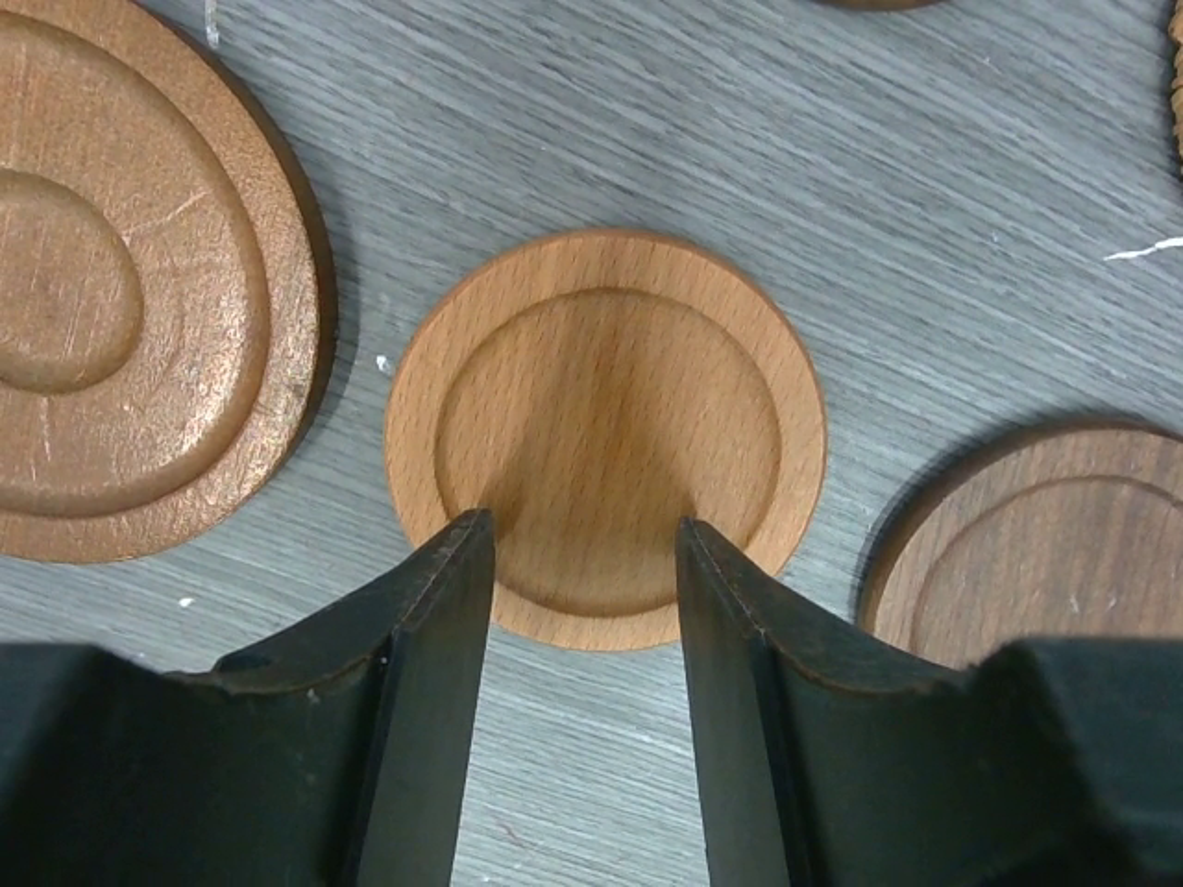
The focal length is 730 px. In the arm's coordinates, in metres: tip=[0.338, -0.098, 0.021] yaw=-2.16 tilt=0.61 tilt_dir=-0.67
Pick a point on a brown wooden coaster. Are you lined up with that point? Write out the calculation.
Brown wooden coaster: at (605, 387)
Going straight down, the gripper lands at: (579, 522)
Offset right in the image ≈ 0.005 m
Offset up in the image ≈ 0.029 m
Image right, in the arm's axes = (cos(yaw), sin(yaw)) = (cos(-2.16), sin(-2.16)) = (-0.556, -0.831)
Image up, in the arm's axes = (-sin(yaw), cos(yaw)) = (0.831, -0.556)
Move = offset right × image right + offset up × image up = 0.005 × (-0.556, -0.831) + 0.029 × (0.831, -0.556) = (0.021, -0.020) m
Target = tip + move = (0.338, -0.098) + (0.021, -0.020) = (0.359, -0.118) m
Length of the move = √(0.021² + (-0.020)²) = 0.029 m
Lined up (within 0.02 m)? 0.029 ≥ 0.02, so no
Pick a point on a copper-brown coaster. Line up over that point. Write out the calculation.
Copper-brown coaster: at (1054, 536)
Going straight down, the gripper lands at: (579, 522)
Offset right in the image ≈ 0.102 m
Offset up in the image ≈ -0.004 m
Image right, in the arm's axes = (cos(yaw), sin(yaw)) = (cos(-2.16), sin(-2.16)) = (-0.556, -0.831)
Image up, in the arm's axes = (-sin(yaw), cos(yaw)) = (0.831, -0.556)
Move = offset right × image right + offset up × image up = 0.102 × (-0.556, -0.831) + (-0.004) × (0.831, -0.556) = (-0.060, -0.083) m
Target = tip + move = (0.338, -0.098) + (-0.060, -0.083) = (0.278, -0.181) m
Length of the move = √((-0.060)² + (-0.083)²) = 0.102 m
Already lined up (within 0.02 m)? 0.102 ≥ 0.02, so no
